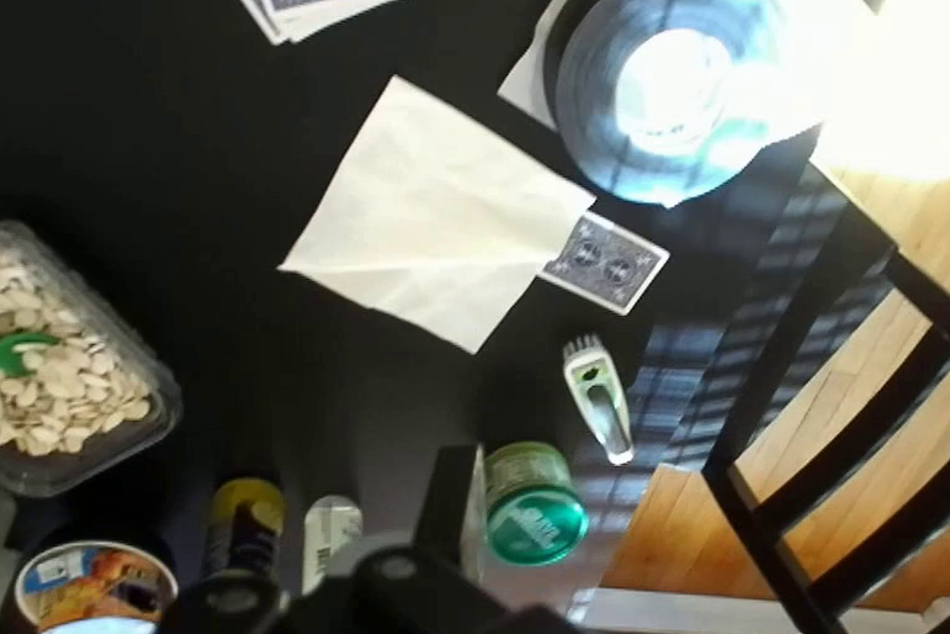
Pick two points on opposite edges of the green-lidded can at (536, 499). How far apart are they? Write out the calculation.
Physical span ≈ 10.5 cm
Opposite edges: (535, 441), (538, 565)
Apparent span = √((538 − 535)² + (565 − 441)²) = 124 px
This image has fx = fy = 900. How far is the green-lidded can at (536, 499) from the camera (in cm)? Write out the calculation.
Depth = focal length × physical span / apparent span = 900 × 10.5 / 124 = 76.2 cm
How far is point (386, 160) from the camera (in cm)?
61.4
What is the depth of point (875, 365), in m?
1.917
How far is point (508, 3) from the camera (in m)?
0.569
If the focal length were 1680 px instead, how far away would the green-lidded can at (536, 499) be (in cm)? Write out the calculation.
Depth = focal length × physical span / apparent span = 1680 × 10.5 / 124 = 142.3 cm
